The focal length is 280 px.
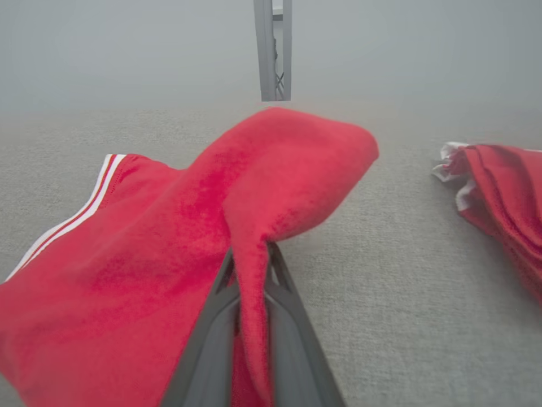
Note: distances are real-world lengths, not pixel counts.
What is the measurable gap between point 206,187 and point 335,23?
0.598m

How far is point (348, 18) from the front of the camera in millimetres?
575

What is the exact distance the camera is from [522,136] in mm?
293

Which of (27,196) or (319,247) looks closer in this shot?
(319,247)

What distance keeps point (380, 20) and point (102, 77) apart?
0.634 metres

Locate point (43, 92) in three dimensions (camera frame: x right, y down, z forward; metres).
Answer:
(-0.601, -0.294, 0.704)

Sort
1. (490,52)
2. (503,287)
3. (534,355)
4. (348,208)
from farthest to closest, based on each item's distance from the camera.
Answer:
(490,52) → (348,208) → (503,287) → (534,355)

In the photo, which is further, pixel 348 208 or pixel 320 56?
pixel 320 56

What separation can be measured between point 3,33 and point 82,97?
0.209 metres

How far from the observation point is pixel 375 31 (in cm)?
58.3

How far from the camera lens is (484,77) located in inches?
23.93

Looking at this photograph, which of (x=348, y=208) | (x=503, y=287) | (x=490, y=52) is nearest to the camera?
(x=503, y=287)

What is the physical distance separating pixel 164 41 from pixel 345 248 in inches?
25.40

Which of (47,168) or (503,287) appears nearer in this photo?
(503,287)

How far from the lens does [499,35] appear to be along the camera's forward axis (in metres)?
0.559

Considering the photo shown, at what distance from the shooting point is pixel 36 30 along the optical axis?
2.011 ft

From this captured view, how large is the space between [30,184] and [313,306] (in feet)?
1.001

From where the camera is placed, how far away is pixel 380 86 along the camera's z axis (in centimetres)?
64.5

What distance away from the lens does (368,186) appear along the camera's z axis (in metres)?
0.236

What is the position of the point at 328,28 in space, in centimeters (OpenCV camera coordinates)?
(11.4, -34.9, 58.9)

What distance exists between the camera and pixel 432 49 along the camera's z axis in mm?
589

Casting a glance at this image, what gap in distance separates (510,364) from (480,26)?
25.35 inches

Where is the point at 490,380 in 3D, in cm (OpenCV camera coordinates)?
(10.7, 8.6, 13.3)
